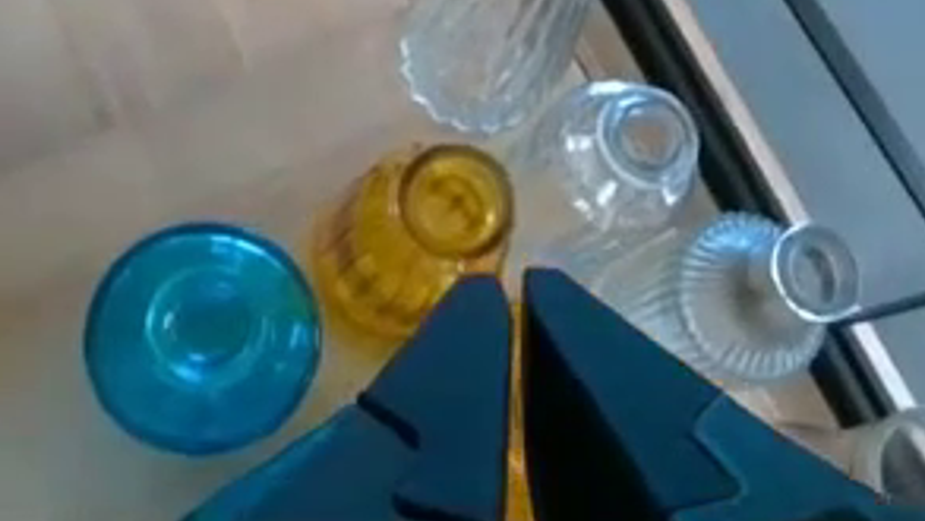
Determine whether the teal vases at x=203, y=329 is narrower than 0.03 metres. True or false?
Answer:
False
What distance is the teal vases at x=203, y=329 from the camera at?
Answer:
~0.293 metres
